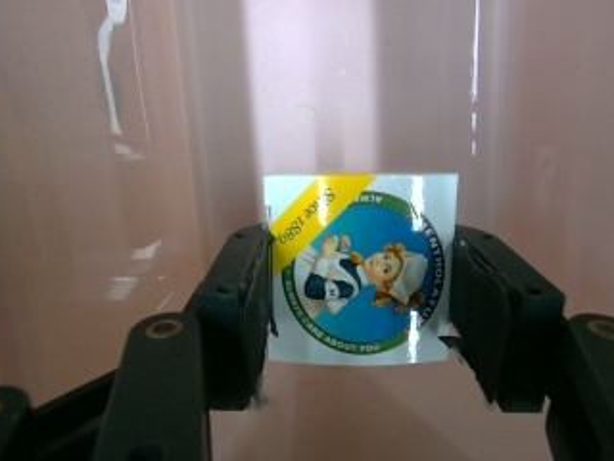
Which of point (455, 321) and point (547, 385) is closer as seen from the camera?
point (547, 385)

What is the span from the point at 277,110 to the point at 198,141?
1.50 inches

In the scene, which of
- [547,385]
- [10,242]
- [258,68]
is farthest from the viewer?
[10,242]

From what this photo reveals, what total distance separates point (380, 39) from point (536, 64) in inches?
2.74

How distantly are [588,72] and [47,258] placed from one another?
26.7 centimetres

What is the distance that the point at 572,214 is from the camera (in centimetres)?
19.5

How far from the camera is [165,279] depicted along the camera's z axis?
20.8 centimetres

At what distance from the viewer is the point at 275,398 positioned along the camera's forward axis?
22.2 cm

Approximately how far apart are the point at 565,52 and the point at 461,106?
50 mm

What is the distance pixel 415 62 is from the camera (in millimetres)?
180

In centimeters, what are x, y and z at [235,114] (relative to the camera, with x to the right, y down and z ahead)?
(-3.2, -5.2, 18.7)

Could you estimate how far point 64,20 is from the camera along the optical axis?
0.18 m

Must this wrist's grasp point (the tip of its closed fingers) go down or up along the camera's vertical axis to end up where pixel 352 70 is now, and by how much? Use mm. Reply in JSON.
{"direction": "up", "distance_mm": 76}

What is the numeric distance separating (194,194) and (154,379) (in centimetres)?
14.6

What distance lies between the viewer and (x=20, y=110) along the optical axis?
0.622ft

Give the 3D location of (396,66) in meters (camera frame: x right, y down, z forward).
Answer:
(0.039, -0.072, 0.180)

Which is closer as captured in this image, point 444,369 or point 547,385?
point 547,385

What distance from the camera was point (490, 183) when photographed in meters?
0.19

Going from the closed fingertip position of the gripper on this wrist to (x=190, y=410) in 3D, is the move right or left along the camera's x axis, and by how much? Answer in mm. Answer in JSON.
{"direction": "left", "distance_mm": 28}

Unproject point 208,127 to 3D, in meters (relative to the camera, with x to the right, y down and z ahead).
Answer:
(-0.044, -0.046, 0.188)

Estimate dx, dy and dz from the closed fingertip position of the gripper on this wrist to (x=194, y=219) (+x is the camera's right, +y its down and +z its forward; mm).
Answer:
(-66, -11, 87)

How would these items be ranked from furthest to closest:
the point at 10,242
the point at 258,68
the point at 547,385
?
the point at 10,242 > the point at 258,68 > the point at 547,385

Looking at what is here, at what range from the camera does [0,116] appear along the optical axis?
19.0 cm

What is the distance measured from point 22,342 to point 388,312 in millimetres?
208

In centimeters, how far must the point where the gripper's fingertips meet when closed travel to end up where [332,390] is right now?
13.4

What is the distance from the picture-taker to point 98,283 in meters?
0.21

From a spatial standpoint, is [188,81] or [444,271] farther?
[188,81]
